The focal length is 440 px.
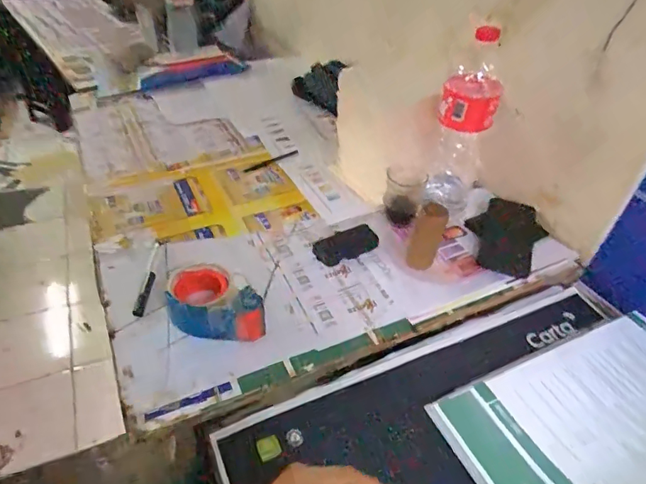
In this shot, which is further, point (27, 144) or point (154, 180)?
point (27, 144)

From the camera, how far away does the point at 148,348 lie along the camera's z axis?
0.564 metres

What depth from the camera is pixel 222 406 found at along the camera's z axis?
52.7 cm

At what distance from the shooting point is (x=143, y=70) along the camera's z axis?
1.370 meters

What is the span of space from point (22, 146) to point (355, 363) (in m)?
2.535

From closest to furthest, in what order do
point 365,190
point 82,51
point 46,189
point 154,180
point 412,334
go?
point 412,334, point 154,180, point 365,190, point 82,51, point 46,189

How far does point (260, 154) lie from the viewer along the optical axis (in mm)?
967

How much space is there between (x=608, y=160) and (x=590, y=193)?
70 millimetres

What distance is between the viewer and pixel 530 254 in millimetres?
774

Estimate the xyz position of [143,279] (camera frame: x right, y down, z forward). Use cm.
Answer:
(-27.5, 5.7, 65.7)

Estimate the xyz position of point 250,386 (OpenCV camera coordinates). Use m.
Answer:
(-0.093, 0.180, 0.548)

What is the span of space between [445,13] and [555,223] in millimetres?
615

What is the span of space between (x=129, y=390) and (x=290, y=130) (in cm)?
94.0

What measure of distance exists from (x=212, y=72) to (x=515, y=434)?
1343mm

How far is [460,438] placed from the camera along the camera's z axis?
0.539m

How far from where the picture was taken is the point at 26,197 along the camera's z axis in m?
2.272

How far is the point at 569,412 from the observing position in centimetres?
58.0

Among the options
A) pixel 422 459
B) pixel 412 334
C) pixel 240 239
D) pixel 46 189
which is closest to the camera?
pixel 422 459

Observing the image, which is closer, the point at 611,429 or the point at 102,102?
the point at 611,429

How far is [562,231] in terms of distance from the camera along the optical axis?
0.982 m

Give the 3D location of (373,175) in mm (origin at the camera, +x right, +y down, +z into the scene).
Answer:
(119, -162, 1094)

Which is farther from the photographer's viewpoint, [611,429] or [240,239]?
[240,239]

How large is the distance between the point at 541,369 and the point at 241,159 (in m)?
0.669
